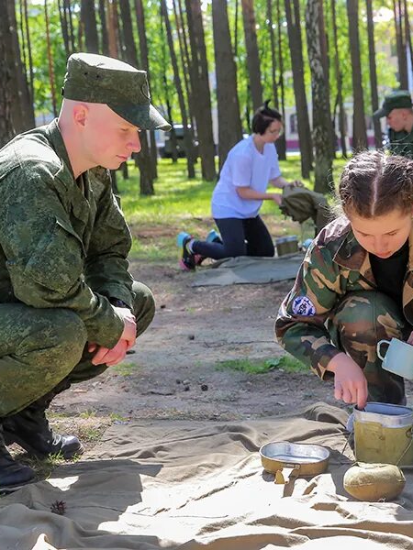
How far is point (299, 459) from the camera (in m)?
3.422
